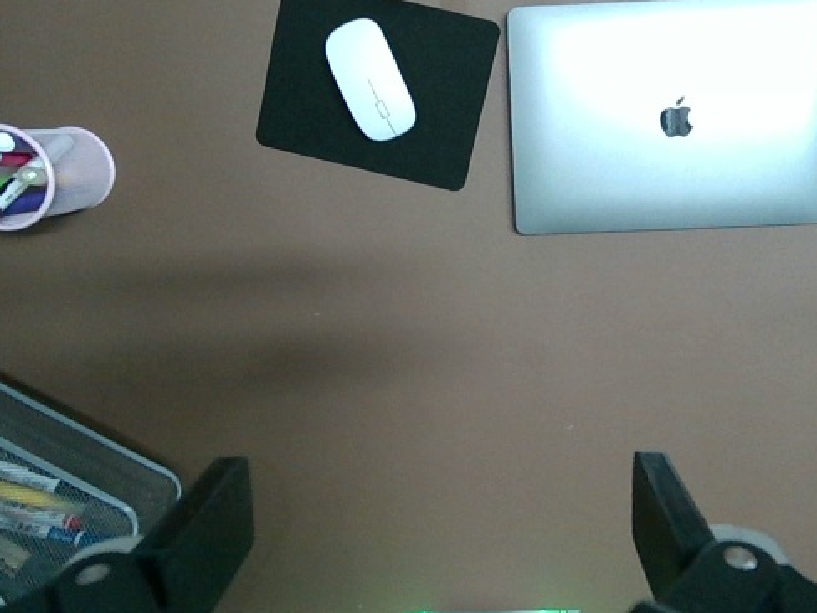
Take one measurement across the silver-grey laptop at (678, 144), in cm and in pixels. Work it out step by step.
Real span ≈ 21.0 cm
Edge pixels: (672, 1), (682, 229)
Span in pixels = √((682 − 672)² + (229 − 1)²) = 228 px
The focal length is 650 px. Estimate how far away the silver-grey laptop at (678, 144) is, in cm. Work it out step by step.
Distance from the camera = focal length × real span ÷ span in pixels = 650 × 21.0 ÷ 228 = 59.9 cm
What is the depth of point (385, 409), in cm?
66.0
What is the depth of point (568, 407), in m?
0.653
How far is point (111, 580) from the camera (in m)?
0.102
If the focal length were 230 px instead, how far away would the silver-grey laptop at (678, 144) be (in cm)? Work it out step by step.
Distance from the camera = focal length × real span ÷ span in pixels = 230 × 21.0 ÷ 228 = 21.2 cm
